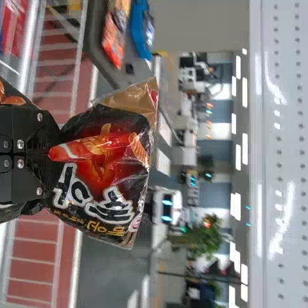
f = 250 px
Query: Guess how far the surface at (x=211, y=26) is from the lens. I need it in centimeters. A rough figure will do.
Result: 194 cm
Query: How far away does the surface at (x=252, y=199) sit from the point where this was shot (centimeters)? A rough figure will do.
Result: 30 cm
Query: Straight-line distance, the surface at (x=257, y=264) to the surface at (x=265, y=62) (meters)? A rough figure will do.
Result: 0.25 m
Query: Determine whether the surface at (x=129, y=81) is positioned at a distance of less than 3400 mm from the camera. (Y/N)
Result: Y
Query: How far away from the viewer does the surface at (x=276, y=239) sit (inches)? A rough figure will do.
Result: 11 in
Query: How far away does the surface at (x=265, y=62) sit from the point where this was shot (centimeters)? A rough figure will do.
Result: 32 cm
